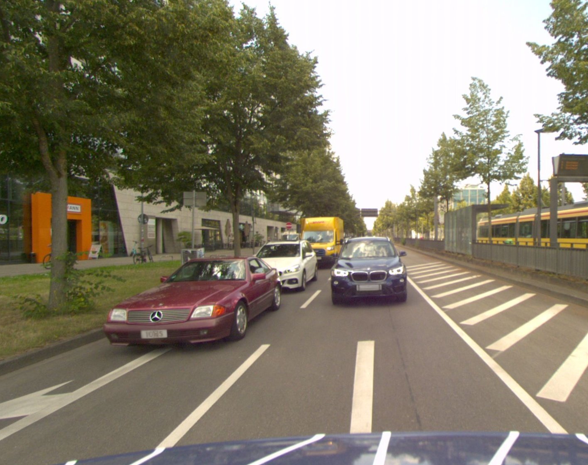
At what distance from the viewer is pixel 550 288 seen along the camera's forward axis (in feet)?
29.3

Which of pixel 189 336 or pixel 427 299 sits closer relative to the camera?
pixel 189 336

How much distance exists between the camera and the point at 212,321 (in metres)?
5.84

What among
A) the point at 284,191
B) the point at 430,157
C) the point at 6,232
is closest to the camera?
the point at 6,232

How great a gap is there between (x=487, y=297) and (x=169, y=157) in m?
9.26

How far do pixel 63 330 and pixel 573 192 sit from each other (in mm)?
60594

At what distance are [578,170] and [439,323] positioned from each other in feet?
22.0

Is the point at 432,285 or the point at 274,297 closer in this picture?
the point at 274,297

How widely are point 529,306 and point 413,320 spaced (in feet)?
9.81

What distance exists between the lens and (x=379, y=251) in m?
10.6

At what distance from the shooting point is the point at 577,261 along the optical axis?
795 cm

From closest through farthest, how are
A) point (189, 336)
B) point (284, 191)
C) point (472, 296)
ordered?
point (189, 336), point (472, 296), point (284, 191)

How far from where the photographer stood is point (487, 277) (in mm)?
12922

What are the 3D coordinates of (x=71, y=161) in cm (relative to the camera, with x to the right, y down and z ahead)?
(-411, -136, 870)

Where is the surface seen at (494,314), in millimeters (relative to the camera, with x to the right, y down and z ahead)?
(4213, 1726, 7142)

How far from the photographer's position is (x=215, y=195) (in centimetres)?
2059

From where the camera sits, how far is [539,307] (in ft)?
24.3

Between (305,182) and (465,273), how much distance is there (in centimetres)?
2158

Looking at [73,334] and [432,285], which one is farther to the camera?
[432,285]

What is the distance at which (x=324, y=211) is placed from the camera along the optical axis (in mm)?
40149

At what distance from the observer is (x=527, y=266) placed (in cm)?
1089

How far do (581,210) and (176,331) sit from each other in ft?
70.0

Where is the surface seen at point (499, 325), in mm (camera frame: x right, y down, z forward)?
(3799, 1715, 6250)
